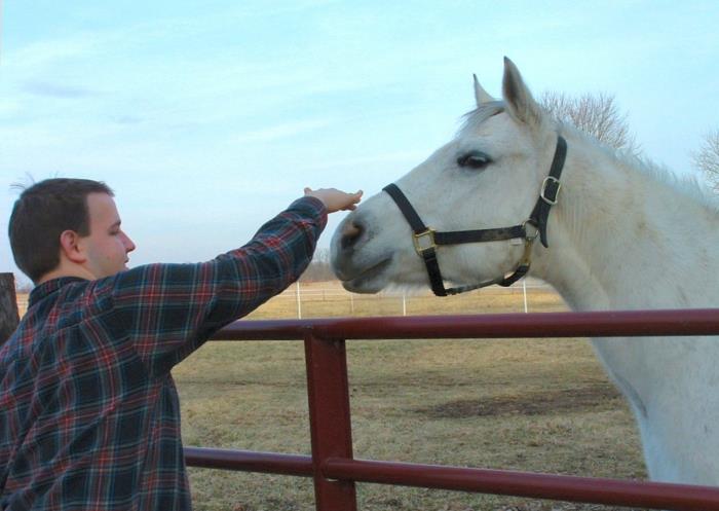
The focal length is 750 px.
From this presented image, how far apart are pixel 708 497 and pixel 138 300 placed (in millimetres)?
1265

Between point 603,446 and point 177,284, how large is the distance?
5.64 m

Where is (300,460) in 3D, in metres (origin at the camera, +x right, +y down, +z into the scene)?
(-0.17, 0.59, 2.18)

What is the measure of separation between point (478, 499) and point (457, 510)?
11.3 inches

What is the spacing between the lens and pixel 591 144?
281 cm

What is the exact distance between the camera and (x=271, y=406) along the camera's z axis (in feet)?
30.0

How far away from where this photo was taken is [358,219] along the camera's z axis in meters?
2.73

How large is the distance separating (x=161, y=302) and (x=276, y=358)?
43.2 ft

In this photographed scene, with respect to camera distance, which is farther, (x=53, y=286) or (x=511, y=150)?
(x=511, y=150)

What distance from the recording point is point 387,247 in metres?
2.72

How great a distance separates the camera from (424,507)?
5070 mm

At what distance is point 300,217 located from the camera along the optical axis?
1884 mm

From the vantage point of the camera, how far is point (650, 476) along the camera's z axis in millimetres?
2494

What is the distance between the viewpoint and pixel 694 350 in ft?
7.56

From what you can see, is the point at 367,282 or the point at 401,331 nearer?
the point at 401,331

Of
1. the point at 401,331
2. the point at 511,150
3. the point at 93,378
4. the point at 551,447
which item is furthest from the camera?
the point at 551,447

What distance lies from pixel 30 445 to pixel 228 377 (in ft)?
34.9

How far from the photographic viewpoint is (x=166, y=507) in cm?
173

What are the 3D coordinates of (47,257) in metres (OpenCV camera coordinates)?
(-0.72, 0.00, 1.74)

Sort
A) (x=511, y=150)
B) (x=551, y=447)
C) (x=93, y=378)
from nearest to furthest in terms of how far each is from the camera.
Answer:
(x=93, y=378), (x=511, y=150), (x=551, y=447)

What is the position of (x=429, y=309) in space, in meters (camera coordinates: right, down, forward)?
(2.34, 1.81, 24.97)

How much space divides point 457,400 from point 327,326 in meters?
7.06

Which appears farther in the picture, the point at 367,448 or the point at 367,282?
the point at 367,448
